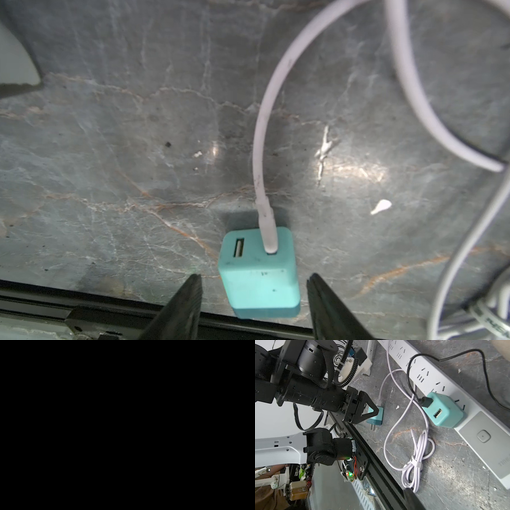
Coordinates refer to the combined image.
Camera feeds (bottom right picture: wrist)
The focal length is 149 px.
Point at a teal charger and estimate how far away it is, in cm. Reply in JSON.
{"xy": [443, 412], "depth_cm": 19.9}
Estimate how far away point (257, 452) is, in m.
0.331
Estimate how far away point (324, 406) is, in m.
0.289
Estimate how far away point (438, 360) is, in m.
0.308
